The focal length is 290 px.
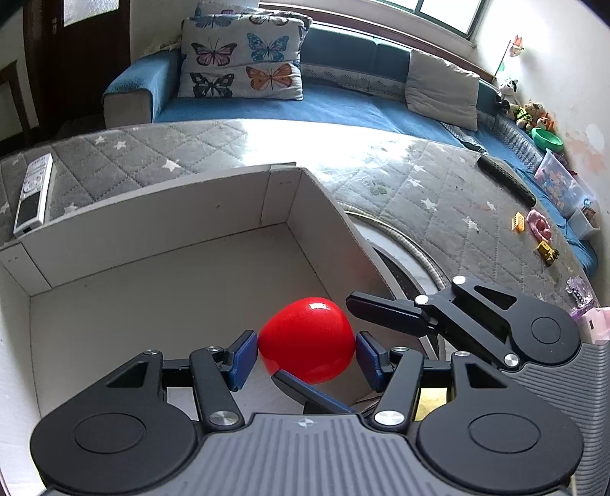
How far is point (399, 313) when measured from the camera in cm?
15.0

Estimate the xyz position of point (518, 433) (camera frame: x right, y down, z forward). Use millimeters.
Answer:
(50, 39, 44)

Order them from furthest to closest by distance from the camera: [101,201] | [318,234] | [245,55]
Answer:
[245,55] > [318,234] > [101,201]

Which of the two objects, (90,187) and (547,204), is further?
(547,204)

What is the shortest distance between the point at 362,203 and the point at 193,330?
0.755ft

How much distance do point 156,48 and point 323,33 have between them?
0.913 metres

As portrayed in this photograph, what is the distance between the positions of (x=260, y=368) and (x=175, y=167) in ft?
0.834

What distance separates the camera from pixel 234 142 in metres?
0.345

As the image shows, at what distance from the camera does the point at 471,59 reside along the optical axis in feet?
5.989

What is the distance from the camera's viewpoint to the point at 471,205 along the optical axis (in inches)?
15.12

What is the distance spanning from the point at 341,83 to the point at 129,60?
1359 mm

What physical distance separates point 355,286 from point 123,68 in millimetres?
2001

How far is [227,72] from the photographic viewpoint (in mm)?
1059

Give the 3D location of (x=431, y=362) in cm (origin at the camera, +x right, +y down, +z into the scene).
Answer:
(4.6, 3.5, 9.5)

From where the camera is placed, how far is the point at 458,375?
7.4 cm

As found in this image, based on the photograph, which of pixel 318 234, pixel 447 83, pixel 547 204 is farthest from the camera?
pixel 447 83

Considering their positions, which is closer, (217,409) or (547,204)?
(217,409)

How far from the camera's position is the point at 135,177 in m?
0.278

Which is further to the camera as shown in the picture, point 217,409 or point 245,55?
point 245,55

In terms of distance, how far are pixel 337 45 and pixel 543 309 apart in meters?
1.740

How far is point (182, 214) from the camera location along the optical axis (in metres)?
0.203

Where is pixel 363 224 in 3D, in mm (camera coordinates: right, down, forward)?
(62, -47, 306)

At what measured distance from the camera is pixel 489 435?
0.155ft
